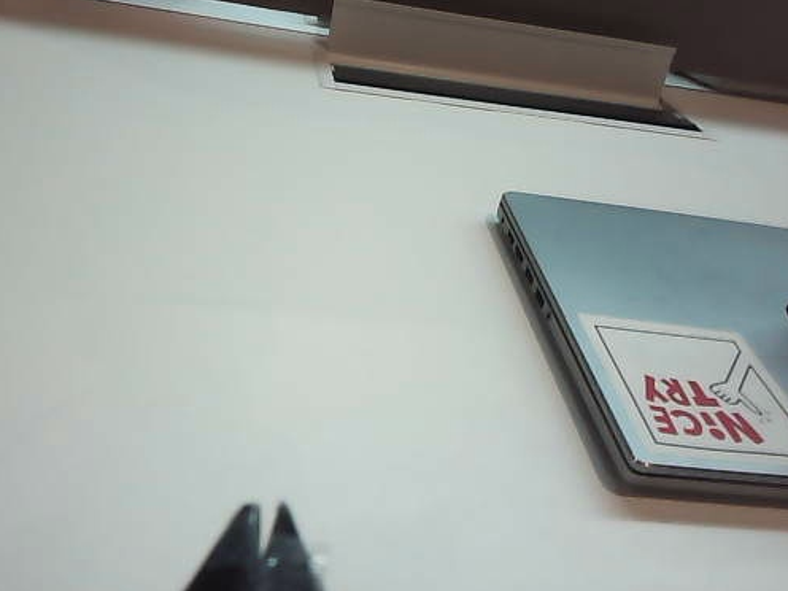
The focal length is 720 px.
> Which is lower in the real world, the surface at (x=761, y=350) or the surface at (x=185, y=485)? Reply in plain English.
The one that's lower is the surface at (x=185, y=485).
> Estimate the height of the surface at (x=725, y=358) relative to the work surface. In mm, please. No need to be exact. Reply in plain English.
The surface at (x=725, y=358) is 21 millimetres above the work surface.
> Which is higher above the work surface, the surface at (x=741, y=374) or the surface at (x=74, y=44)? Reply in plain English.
Of the surface at (x=741, y=374) and the surface at (x=74, y=44), the surface at (x=741, y=374) is higher.
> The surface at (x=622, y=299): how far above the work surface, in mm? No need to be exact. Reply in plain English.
Measured up from the work surface, the surface at (x=622, y=299) is at 21 millimetres.
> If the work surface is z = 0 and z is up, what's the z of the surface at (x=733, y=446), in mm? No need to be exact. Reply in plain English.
Relative to the work surface, the height of the surface at (x=733, y=446) is 20 millimetres.
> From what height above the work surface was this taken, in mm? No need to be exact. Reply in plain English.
The camera is 226 millimetres above the work surface.
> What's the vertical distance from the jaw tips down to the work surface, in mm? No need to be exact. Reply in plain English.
The fingertips are 142 millimetres off the work surface.
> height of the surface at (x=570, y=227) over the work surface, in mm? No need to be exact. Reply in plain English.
Measured up from the work surface, the surface at (x=570, y=227) is at 21 millimetres.
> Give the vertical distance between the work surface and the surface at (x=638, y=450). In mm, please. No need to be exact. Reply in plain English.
Relative to the work surface, the height of the surface at (x=638, y=450) is 20 millimetres.
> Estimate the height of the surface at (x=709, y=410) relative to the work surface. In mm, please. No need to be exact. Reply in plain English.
Measured up from the work surface, the surface at (x=709, y=410) is at 21 millimetres.
